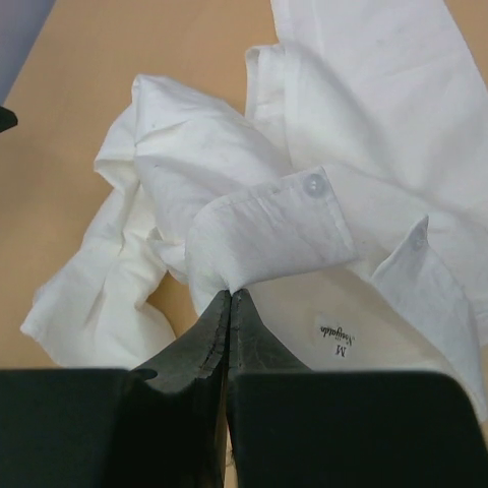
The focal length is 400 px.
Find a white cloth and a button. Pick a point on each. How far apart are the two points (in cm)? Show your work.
White cloth: at (369, 183), depth ≈ 32.8 cm
Button: at (314, 183), depth ≈ 16.5 cm
Offset in the image plane ≈ 7.6 cm
Depth offset = 32.8 - 16.5 = 16.3 cm
Total distance = √(offset in the image plane² + depth offset²) = √(7.6² + 16.3²) = 18.0 cm
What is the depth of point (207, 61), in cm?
46.7
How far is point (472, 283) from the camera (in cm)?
27.7
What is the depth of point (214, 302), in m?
0.127
